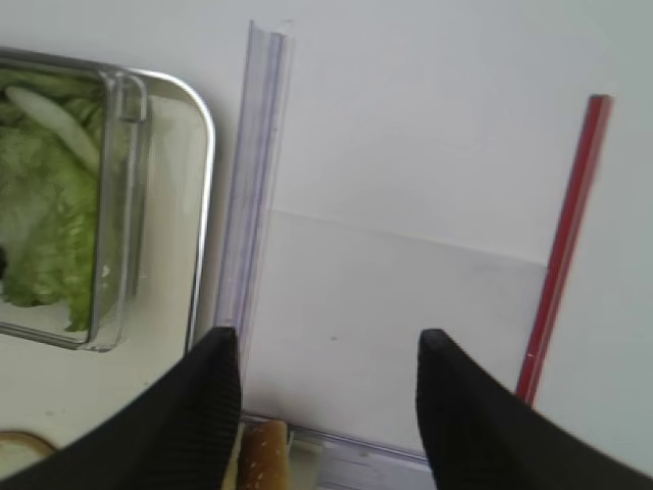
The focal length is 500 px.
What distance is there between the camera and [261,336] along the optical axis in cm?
29.0

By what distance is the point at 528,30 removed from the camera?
24.9 centimetres

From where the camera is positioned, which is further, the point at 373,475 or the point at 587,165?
the point at 373,475

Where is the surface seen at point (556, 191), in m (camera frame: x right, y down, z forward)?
(0.118, -0.020, 0.260)

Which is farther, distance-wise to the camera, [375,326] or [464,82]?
[375,326]

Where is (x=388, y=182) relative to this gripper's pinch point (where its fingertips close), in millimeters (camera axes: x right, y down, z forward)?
(32, -58, 148)

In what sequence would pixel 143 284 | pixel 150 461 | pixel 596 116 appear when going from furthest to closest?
pixel 143 284 → pixel 596 116 → pixel 150 461

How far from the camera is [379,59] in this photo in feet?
0.845

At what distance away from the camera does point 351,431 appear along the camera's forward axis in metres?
0.294

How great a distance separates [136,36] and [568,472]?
27.6 centimetres

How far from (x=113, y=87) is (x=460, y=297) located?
0.203m

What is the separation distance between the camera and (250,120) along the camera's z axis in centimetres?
26.8

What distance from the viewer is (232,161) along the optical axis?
272 mm

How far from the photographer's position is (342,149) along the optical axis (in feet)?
0.876

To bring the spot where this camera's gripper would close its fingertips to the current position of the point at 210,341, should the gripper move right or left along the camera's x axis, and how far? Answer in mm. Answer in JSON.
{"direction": "left", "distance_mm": 25}

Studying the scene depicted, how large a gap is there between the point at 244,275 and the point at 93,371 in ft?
0.368

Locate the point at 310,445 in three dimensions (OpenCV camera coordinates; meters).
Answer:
(-0.011, 0.126, 0.293)

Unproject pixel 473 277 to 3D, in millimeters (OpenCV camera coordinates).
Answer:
(79, 26, 272)

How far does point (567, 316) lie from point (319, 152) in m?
0.160

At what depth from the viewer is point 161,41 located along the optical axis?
266 mm

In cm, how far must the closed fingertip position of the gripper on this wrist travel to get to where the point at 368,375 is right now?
17.7

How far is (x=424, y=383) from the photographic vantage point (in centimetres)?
11.0

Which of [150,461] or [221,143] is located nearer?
[150,461]

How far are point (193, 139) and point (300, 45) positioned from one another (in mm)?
76

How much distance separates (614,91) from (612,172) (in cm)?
4.0

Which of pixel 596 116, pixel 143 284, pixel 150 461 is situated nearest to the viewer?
pixel 150 461

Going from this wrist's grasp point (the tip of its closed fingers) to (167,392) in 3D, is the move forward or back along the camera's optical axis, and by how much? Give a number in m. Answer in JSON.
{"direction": "back", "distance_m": 0.033}
